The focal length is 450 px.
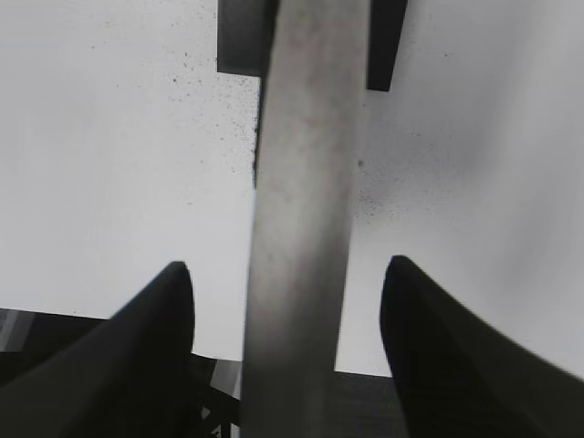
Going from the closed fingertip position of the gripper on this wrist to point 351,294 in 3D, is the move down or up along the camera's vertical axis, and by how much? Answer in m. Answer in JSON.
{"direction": "down", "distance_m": 0.029}

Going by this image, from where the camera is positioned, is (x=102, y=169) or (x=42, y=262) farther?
(x=42, y=262)

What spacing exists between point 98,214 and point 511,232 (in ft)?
0.727

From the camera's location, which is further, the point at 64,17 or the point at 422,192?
the point at 422,192

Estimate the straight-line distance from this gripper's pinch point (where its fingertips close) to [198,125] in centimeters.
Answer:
12.4

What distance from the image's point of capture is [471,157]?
0.220m

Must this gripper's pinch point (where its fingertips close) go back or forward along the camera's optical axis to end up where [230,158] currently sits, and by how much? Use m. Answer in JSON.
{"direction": "forward", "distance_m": 0.104}

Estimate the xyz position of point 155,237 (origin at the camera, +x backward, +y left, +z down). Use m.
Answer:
(-0.250, 0.077, 0.020)

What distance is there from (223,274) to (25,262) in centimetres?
11.4

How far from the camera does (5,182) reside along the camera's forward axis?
23.6cm

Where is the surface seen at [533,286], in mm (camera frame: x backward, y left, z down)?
(-256, -136, 48)

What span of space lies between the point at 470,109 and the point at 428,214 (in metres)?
0.058

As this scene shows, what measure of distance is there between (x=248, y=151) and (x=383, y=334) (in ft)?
0.423

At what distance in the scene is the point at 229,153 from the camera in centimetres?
22.4

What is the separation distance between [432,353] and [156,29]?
0.176m

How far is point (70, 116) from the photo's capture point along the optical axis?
218 mm

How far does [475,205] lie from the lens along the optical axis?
0.762 ft

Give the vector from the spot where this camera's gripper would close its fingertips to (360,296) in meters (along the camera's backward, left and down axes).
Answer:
(-0.143, -0.041, 0.030)

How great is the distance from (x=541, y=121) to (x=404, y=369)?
0.522 feet

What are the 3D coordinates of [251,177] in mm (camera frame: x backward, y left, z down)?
(-230, 22, -13)

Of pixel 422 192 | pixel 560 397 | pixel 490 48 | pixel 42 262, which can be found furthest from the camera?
pixel 42 262

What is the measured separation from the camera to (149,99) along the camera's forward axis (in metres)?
0.213

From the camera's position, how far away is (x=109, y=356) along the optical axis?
0.247 ft

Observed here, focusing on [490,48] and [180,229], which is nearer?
[490,48]

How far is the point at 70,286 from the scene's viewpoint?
10.55 inches

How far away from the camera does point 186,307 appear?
111 mm

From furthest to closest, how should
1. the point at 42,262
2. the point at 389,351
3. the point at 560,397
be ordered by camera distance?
the point at 42,262 > the point at 389,351 > the point at 560,397
